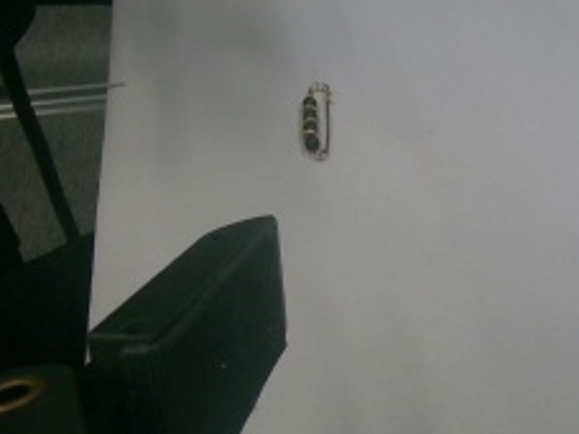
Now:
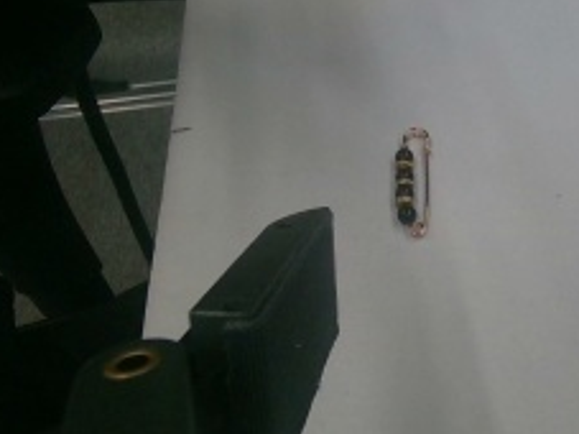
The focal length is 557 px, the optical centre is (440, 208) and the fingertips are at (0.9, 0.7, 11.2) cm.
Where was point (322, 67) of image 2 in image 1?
[239, 41]
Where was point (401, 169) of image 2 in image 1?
[307, 111]
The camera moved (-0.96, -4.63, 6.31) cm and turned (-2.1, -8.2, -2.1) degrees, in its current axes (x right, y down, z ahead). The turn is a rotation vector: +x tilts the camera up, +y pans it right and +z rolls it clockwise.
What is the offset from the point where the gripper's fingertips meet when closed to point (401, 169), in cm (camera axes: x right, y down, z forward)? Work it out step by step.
In image 1: (307, 111)
Lens distortion: small
With the camera's turn undone = (307, 111) rotated by (2.1, 8.2, 2.1) degrees = (392, 89)
Shift in y = 89 - 169 = -80 px
Pixels from centre = 89 - 208 = -119 px
Depth = (focal length * move down - pixels from centre * move ahead) / shift = (557 * (-4.63) - (-119) * 6.31) / (-80) = (-2578.91 - (-750.89)) / (-80) = -1828.02 / (-80) = 22.9 cm
Right of the camera = (x - centre x) * depth / focal length = (401 - 440) * 22.9 / 557 = -1.6 cm
Down from the camera = (y - centre y) * depth / focal length = (169 - 208) * 22.9 / 557 = -1.6 cm
From the fingertips = (right, down, depth) - fingertips = (-1.6, -1.6, 22.9) - (0.9, 0.7, 11.2) = (-2.5, -2.3, 11.7) cm
Would the fingertips close on that exact spot? no
